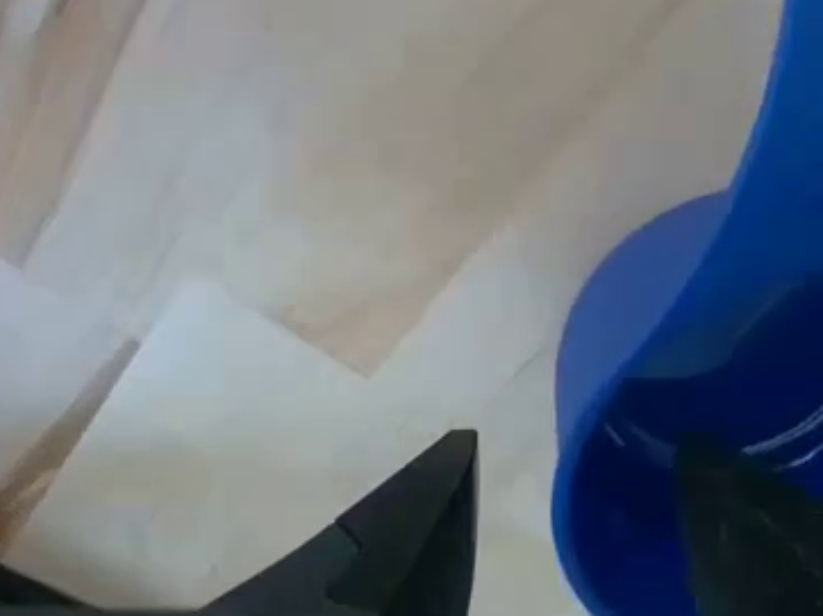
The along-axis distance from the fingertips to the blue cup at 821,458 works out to 0.05 metres.
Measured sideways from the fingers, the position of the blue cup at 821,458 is 0.06 metres right.
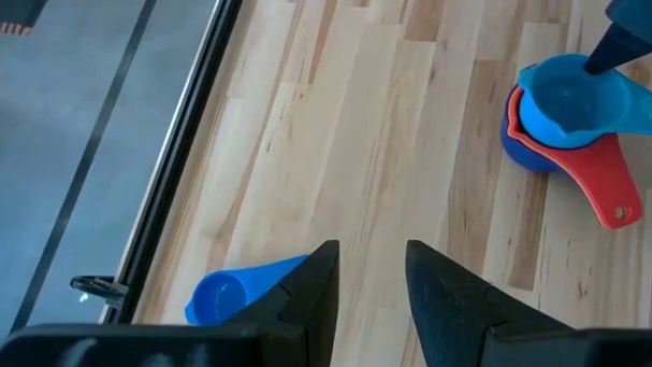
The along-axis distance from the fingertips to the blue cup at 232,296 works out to 0.21 metres.
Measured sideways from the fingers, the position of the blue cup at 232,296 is 0.13 metres left.
